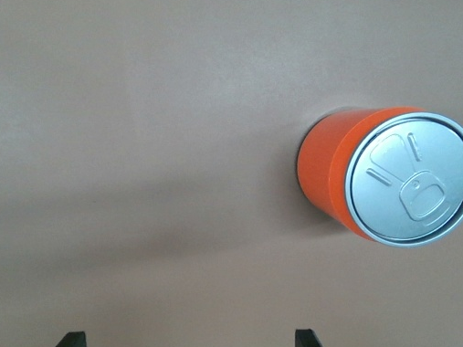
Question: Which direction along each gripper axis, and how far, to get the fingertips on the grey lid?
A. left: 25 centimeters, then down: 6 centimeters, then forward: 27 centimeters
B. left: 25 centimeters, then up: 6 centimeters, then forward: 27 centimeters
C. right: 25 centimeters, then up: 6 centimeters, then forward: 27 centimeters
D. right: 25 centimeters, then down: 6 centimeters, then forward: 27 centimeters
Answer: C

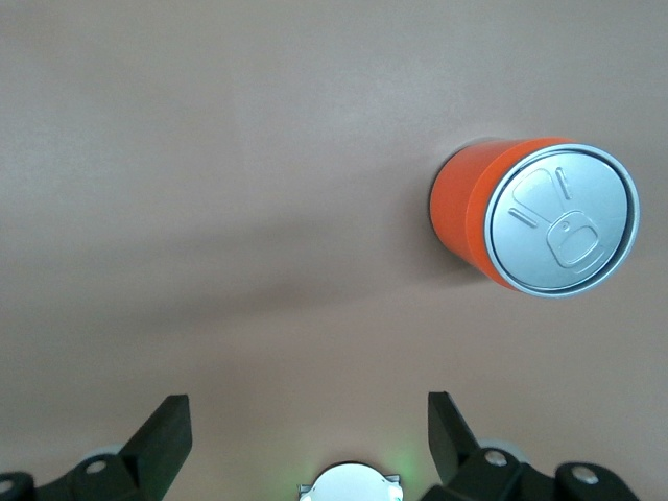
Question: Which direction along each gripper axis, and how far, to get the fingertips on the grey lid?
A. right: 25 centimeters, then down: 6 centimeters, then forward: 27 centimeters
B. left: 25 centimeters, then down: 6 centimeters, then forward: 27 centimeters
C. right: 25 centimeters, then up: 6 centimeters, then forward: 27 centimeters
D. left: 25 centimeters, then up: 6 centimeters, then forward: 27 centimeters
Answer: C

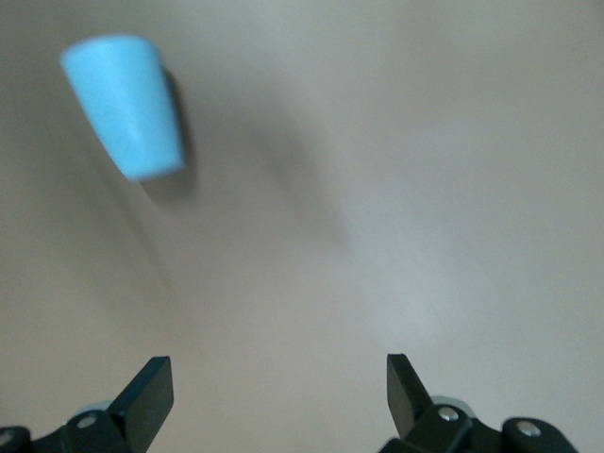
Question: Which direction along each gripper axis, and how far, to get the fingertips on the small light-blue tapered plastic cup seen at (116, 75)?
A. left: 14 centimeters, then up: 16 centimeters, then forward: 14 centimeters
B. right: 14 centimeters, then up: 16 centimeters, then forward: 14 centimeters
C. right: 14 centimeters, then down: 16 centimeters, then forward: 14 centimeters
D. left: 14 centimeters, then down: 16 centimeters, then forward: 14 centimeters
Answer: A

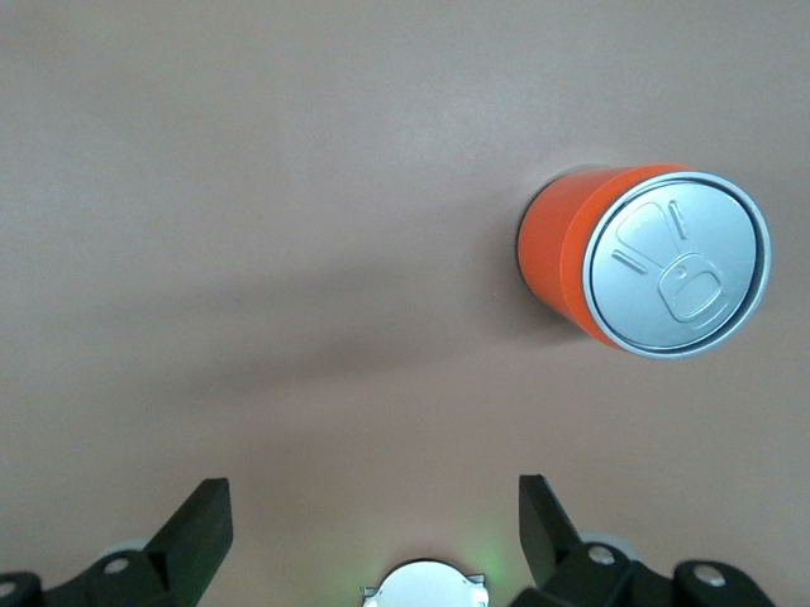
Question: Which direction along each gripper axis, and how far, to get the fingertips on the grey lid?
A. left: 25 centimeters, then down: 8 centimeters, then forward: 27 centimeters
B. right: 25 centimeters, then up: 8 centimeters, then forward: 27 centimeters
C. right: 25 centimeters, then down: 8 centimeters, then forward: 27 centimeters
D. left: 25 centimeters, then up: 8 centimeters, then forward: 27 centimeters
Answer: B

